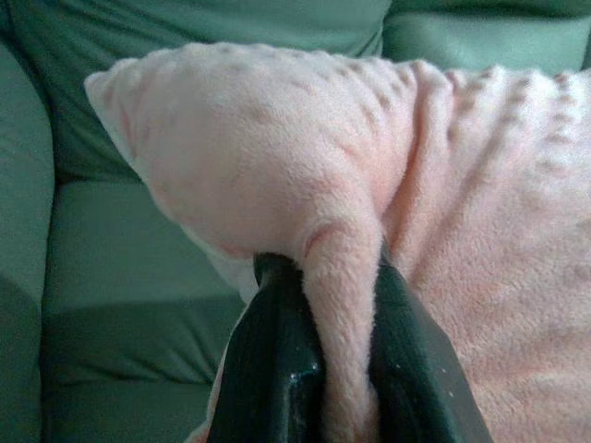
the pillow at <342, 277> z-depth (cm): 6.1
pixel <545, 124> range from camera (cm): 13.7
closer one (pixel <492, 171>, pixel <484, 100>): pixel <492, 171>
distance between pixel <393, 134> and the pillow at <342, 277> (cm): 7.1
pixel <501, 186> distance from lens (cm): 11.7
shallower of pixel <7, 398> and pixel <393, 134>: pixel <393, 134>
